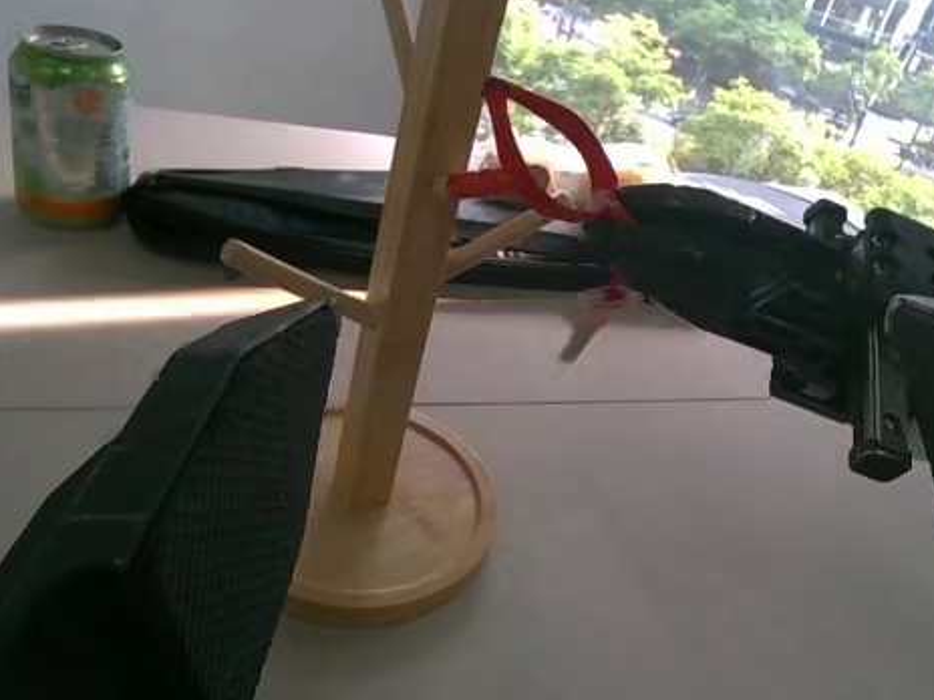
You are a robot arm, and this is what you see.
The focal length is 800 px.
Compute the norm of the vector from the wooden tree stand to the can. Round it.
31 cm
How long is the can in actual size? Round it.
12 cm
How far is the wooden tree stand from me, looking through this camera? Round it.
24 cm
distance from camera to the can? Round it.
44 cm
